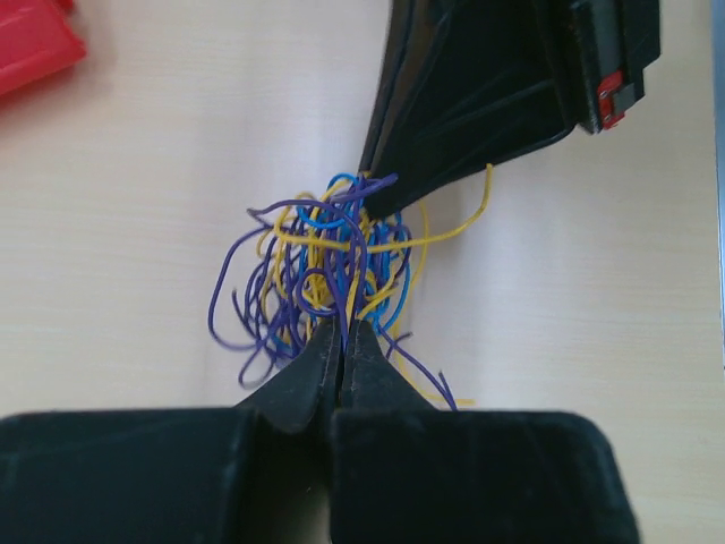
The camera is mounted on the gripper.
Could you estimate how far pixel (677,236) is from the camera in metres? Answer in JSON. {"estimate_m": 0.246}
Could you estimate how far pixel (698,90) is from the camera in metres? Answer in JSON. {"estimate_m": 0.260}
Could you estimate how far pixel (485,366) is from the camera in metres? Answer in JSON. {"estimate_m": 0.235}
